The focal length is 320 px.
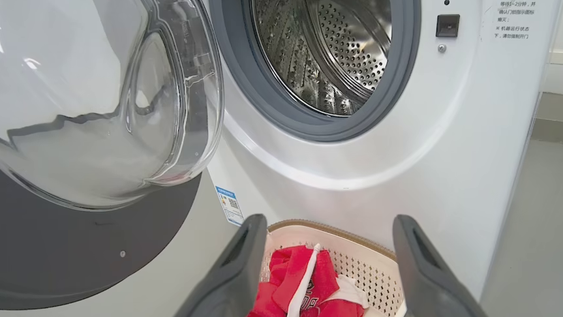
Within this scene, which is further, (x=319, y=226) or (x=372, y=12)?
(x=372, y=12)

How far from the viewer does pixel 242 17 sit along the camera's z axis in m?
0.59

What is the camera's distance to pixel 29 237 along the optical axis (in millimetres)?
293

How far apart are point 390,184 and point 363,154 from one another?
0.207 ft

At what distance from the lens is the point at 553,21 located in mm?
268

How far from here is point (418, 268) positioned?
77 mm

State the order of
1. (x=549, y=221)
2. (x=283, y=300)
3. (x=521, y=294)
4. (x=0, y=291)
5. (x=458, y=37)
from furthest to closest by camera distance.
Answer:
(x=549, y=221), (x=521, y=294), (x=283, y=300), (x=458, y=37), (x=0, y=291)

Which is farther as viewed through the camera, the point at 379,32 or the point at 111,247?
the point at 379,32

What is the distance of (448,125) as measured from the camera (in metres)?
0.36

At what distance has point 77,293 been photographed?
0.34 metres

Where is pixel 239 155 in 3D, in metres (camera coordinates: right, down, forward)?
(-0.086, -0.004, 0.665)

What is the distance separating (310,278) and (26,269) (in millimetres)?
355

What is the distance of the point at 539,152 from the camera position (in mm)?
922

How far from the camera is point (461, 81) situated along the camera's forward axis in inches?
13.71

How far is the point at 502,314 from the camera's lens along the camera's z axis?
0.51 meters

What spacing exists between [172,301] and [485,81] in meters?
0.70

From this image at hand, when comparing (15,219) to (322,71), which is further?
(322,71)

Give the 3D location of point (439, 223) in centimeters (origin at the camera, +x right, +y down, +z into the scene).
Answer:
(22.4, 9.2, 43.0)

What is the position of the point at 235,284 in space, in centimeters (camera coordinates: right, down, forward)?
(-1.2, 3.2, 7.9)

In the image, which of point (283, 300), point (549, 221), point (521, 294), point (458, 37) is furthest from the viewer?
point (549, 221)

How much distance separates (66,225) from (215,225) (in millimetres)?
586

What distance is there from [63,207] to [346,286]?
41.8cm

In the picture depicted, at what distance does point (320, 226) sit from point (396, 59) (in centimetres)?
32.7
